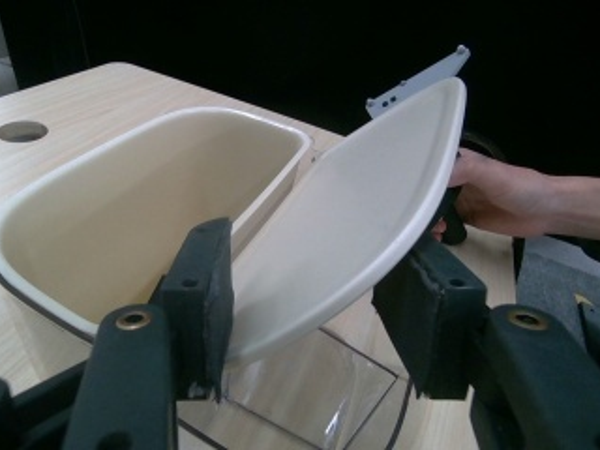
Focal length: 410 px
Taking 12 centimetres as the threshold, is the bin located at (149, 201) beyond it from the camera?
yep
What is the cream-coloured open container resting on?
It is resting on a light wood-grain tabletop.
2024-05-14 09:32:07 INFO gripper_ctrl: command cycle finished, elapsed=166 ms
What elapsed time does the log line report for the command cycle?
The log line reports an elapsed time of 166 ms.
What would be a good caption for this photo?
A dark gripper reaches around a pale lid beside an open cream container while a hand is visible at the right.
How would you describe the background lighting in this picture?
Very dark, almost black
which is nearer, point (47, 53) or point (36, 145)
point (36, 145)
